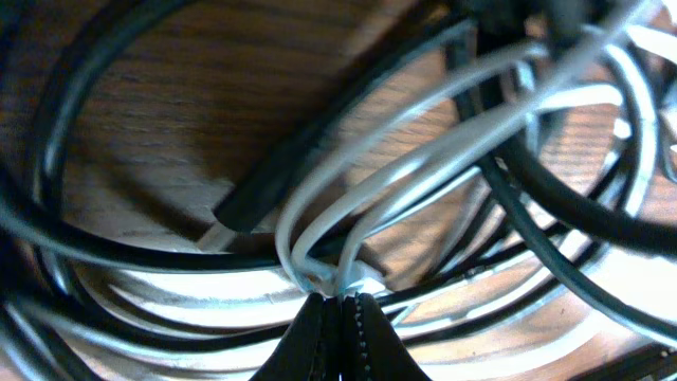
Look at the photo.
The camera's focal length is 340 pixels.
Prompt: Is the surface at [291, 227] more distant from the camera than 7 inches? Yes or no?
Response: No.

Prompt: Distance of the surface at [511, 310] from the lens? Give it in inches. No need to be exact.
Response: Close to 7 inches.

Prompt: Could you check which is nearer to the camera, the surface at [544, 58] or the surface at [543, 292]?
Response: the surface at [544, 58]

